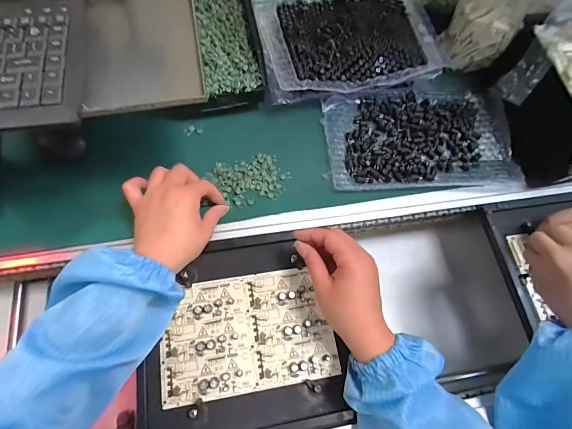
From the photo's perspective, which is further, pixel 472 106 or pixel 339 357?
pixel 472 106

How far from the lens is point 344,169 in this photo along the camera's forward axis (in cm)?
50.9

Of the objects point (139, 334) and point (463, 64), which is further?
point (463, 64)

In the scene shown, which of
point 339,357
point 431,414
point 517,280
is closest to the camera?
point 431,414

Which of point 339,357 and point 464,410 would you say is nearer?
point 464,410

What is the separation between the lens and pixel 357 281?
1.182ft

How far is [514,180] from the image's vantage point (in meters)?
0.51

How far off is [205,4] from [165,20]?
143 millimetres

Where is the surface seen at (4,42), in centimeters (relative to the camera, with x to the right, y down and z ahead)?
(-27.1, -16.5, 33.0)

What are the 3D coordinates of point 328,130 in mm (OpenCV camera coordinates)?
(66, -129, 528)

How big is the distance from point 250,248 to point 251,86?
227 mm

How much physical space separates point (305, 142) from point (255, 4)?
233mm

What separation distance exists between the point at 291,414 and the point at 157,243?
0.25 metres

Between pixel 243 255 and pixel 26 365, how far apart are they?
24.8cm

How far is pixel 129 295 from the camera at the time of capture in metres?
0.33

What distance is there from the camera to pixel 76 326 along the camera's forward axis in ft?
1.02

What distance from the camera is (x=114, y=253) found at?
0.34m

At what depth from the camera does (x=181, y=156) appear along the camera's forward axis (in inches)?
20.26

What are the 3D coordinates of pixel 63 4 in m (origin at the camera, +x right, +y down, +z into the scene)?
(-0.230, -0.217, 0.355)

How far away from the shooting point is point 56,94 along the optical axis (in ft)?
1.02

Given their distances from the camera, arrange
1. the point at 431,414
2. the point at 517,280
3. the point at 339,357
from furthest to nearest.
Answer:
the point at 517,280, the point at 339,357, the point at 431,414

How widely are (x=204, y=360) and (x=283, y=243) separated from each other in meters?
0.17

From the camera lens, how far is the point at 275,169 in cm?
50.6
